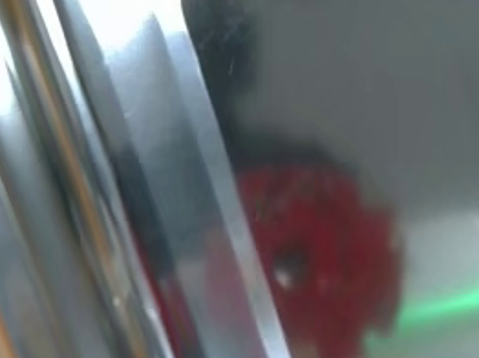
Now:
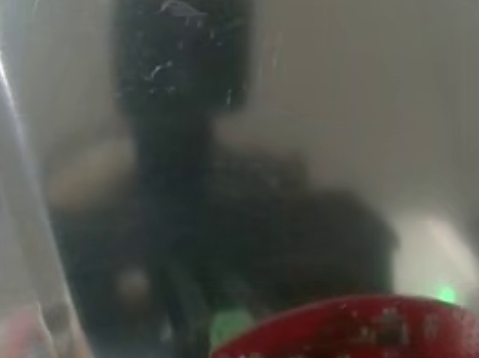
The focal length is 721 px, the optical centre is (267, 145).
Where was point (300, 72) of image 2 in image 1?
[385, 99]
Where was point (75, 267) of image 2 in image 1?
[256, 223]
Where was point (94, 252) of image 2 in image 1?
[266, 214]
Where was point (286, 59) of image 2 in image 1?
[376, 92]
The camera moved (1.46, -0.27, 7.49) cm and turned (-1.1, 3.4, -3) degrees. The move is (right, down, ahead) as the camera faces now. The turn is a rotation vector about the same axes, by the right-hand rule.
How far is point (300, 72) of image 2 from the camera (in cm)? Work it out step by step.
In image 1: (385, 99)
Lens distortion: small
Without the rotation = (385, 99) rotated by (1.1, -3.4, 3) degrees = (344, 91)
Parallax in x = 344 - 300 = 44 px
Pixels from centre = 344 - 267 = 77 px
Depth = (focal length * move right - pixels from centre * move ahead) / parallax = (721 * 1.46 - 77 * 7.49) / 44 = (1052.66 - 576.73) / 44 = 475.93 / 44 = 10.8 cm
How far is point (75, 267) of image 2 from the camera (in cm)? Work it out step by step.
In image 1: (256, 223)
Lens distortion: small
Without the rotation = (256, 223) rotated by (1.1, -3.4, 3) degrees = (209, 207)
Parallax in x = 209 - 75 = 134 px
Pixels from centre = 209 - 267 = -58 px
Depth = (focal length * move right - pixels from centre * move ahead) / parallax = (721 * 1.46 - (-58) * 7.49) / 134 = (1052.66 - (-434.42)) / 134 = 1487.08 / 134 = 11.1 cm
